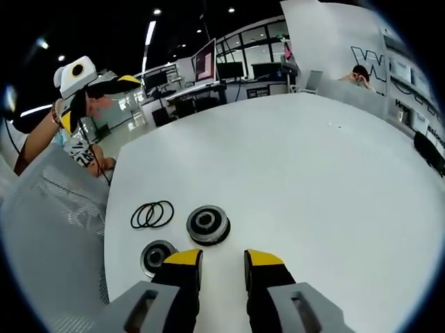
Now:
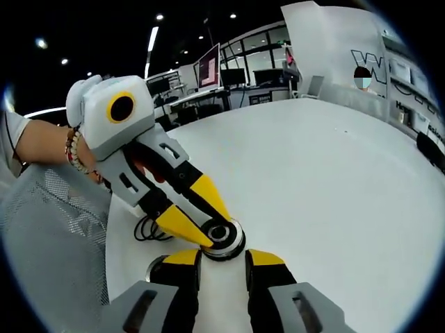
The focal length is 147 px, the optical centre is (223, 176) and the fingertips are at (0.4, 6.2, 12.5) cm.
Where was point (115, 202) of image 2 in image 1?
[113, 193]
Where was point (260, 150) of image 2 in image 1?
[253, 144]
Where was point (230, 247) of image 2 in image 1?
[215, 233]
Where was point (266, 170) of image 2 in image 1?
[258, 162]
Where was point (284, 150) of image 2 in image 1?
[276, 144]
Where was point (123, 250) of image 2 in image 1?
[120, 239]
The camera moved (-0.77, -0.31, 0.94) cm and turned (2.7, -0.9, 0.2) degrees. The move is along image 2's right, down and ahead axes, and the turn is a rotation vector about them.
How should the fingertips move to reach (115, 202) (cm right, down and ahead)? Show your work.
Same point in image 1: (113, 193)
Lens distortion: too large to triangulate
Depth ≈ 21.5 cm
Right of the camera ≈ -19.9 cm
Down from the camera ≈ 4.9 cm
Offset = (right, down, depth) − fingertips = (-19.9, 4.9, 21.5) − (0.4, 6.2, 12.5) = (-20.3, -1.3, 9.0) cm
Would closing now pinch that exact spot? no
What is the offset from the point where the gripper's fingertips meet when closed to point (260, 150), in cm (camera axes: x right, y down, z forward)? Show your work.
Same point in image 1: (253, 144)
Lens distortion: small
Without the rotation = (253, 144) rotated by (-2.7, 0.9, -0.2) degrees = (255, 151)
Disparity in x = 255 − 260 = -5 px, too small to triangulate
Depth ≈ 27.0 cm
Right of the camera ≈ 6.9 cm
Down from the camera ≈ -4.9 cm
Offset = (right, down, depth) − fingertips = (6.9, -4.9, 27.0) − (0.4, 6.2, 12.5) = (6.5, -11.1, 14.5) cm
Would closing now pinch that exact spot? no
